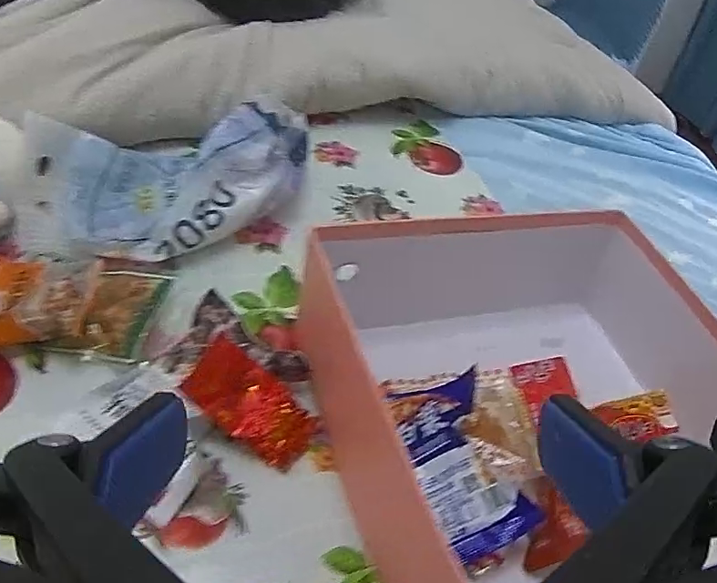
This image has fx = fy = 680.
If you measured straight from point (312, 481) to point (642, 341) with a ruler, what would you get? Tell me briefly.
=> Somewhere around 13.0 inches.
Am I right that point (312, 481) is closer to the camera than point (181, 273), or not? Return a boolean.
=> true
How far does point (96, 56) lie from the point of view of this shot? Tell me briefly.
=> Depth: 27.1 inches.
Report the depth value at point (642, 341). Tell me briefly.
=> 23.5 inches or so.
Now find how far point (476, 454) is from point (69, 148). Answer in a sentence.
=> The distance is about 18.3 inches.
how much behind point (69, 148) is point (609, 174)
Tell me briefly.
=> Around 10.6 inches, I think.
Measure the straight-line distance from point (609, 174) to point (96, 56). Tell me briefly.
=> Around 26.5 inches, point to point.
